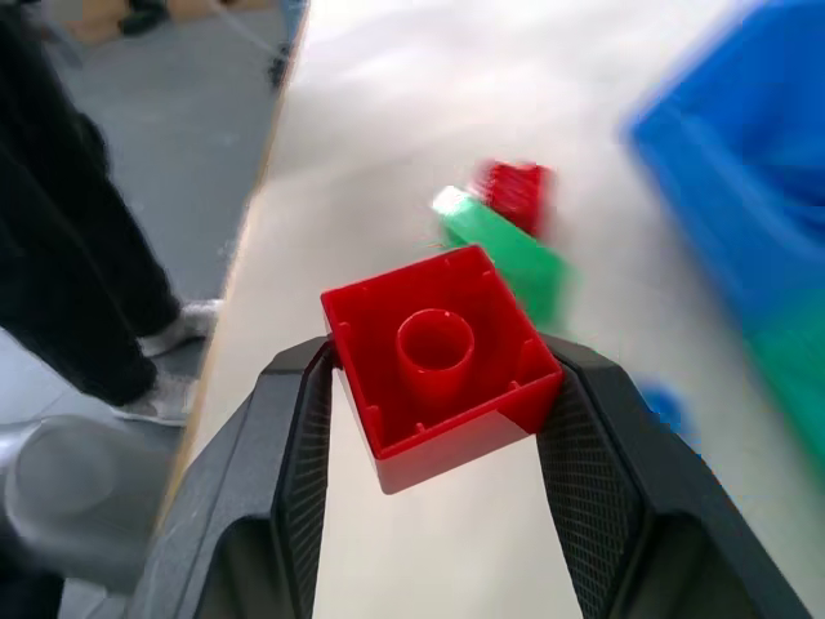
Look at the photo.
Tell me the width of the red block at column 454, row 377 in the real world. In mm, please. -> roughly 31 millimetres
What's the depth of the red block at column 454, row 377 in this frame? In mm, please. -> roughly 84 millimetres
